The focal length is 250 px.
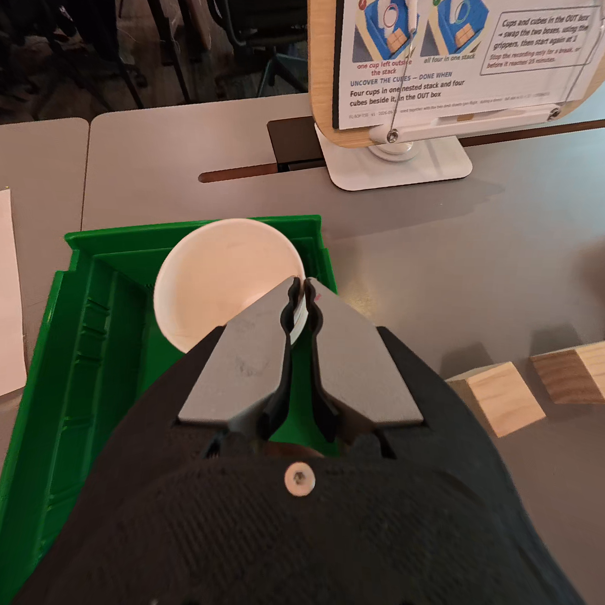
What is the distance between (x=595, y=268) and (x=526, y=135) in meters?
0.260

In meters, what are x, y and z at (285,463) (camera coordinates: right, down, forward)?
(-0.004, 0.033, 0.052)

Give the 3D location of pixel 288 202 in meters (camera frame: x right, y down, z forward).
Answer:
(-0.020, -0.142, 0.359)

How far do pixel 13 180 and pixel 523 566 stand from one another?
1.881ft

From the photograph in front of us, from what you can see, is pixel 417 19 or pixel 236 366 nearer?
pixel 236 366

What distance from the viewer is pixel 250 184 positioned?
36.7 centimetres

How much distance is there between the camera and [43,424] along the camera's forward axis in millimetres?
167

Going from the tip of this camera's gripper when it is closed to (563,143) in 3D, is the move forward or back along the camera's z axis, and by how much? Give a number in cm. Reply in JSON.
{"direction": "forward", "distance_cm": 27.7}

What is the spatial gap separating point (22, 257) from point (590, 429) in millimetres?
670

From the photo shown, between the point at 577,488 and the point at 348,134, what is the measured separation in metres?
0.413

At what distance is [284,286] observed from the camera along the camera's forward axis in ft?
0.396

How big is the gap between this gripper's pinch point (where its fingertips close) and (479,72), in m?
0.281

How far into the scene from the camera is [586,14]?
232 millimetres

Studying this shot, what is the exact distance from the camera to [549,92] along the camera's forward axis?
0.880 ft

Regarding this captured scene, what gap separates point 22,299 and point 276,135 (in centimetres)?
40.0

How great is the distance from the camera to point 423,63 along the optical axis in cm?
22.8

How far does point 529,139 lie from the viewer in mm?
430

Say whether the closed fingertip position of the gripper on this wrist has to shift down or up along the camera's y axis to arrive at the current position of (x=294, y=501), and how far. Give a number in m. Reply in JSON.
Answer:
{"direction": "down", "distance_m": 0.051}

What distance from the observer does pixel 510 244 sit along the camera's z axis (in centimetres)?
34.9

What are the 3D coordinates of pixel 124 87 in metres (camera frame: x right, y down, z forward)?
(-1.092, -1.325, 1.561)

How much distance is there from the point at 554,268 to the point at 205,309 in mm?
436

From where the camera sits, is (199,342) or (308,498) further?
(199,342)

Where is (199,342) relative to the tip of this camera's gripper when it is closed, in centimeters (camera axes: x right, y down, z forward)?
(-3.5, 2.8, -6.5)

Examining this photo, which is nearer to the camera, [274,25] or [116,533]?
[116,533]

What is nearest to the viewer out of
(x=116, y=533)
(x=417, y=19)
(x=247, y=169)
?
(x=116, y=533)

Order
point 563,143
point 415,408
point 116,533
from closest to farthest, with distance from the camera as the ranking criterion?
point 116,533 → point 415,408 → point 563,143

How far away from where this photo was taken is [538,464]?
9.89 inches
